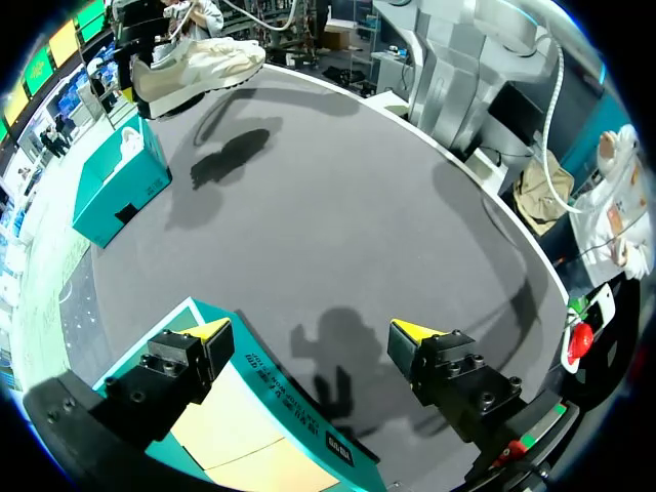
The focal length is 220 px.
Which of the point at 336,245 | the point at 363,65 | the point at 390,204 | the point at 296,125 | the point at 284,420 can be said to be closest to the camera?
the point at 284,420

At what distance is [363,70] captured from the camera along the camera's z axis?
81.63 inches

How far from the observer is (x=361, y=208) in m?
0.411

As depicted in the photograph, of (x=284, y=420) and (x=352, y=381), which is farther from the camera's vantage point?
(x=352, y=381)

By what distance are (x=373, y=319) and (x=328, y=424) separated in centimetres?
18.9

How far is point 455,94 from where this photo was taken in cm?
52.3

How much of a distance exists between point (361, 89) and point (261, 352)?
2587mm

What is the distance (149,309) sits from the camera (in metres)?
0.328

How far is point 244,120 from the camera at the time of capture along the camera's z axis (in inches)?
21.76

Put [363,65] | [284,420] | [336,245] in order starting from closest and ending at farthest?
[284,420] < [336,245] < [363,65]

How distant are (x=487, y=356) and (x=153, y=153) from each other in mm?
872

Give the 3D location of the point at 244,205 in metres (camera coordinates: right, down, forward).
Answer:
(-0.157, -0.081, 0.419)

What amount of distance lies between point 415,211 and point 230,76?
0.459 m

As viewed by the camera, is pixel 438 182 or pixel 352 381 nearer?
pixel 352 381

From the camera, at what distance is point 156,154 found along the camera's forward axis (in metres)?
0.423

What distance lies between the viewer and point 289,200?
42.1cm

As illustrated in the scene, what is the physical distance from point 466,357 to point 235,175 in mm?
510

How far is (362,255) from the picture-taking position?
0.372 meters

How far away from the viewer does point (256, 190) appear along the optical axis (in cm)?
43.5

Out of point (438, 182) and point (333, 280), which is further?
point (438, 182)

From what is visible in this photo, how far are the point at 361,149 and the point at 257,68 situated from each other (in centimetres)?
30.9

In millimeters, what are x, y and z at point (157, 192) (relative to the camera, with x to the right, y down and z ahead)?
(-433, -141, 441)

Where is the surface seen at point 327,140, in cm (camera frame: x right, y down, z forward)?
(1.5, -25.9, 49.5)
